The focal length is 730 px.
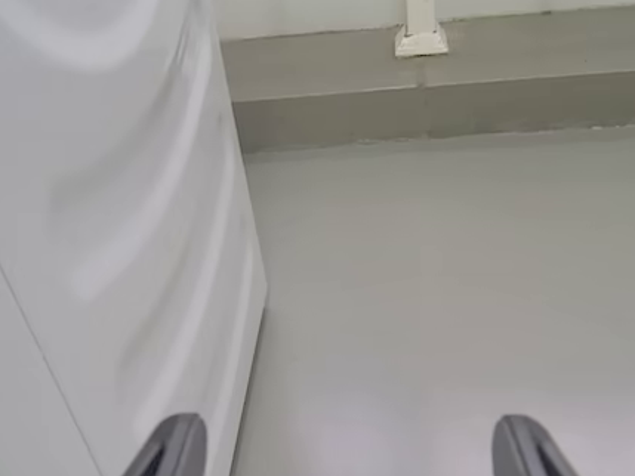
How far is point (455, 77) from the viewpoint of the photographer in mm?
1008

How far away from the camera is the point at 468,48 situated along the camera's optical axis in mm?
1097

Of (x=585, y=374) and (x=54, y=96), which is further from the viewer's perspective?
(x=585, y=374)

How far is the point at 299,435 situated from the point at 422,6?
690mm

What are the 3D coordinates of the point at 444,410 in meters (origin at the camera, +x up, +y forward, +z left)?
(-0.144, 0.596, -0.104)

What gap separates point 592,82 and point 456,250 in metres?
0.34

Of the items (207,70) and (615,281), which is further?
(615,281)

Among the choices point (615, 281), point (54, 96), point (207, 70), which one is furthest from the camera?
point (615, 281)

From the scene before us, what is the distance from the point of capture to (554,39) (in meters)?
1.09

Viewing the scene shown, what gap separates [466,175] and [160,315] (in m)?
0.59

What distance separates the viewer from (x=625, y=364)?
0.62m

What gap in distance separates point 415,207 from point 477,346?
257mm

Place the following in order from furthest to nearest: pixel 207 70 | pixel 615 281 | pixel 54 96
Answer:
pixel 615 281
pixel 207 70
pixel 54 96

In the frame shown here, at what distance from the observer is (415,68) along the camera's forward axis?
1045mm

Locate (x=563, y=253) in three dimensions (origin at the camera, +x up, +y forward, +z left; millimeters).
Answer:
(-17, 768, -252)

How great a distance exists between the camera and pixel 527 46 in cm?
108.1

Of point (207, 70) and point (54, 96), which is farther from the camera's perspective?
point (207, 70)

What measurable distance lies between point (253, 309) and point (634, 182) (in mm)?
483

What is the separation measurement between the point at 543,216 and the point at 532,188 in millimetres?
63

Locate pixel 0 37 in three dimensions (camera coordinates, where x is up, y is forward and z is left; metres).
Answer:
(0.071, 0.282, 0.116)

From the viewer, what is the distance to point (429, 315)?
2.314 ft

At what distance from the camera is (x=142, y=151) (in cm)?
42.1

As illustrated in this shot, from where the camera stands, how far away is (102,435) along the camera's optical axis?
0.33 meters
